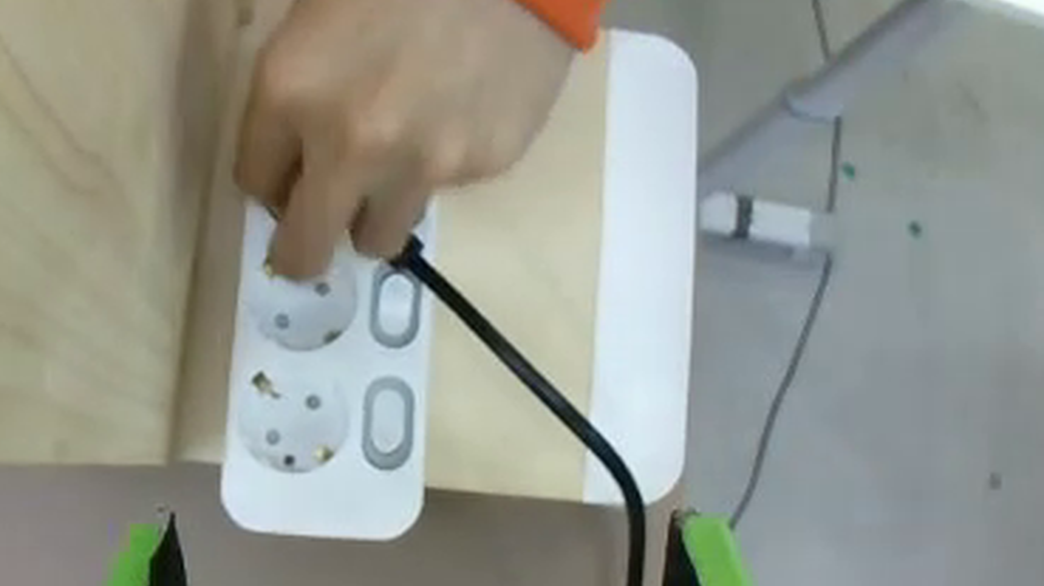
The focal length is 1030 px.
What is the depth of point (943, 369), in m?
1.43
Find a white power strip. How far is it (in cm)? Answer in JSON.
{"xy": [335, 349], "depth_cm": 34.9}
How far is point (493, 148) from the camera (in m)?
0.30
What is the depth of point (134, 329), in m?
0.28
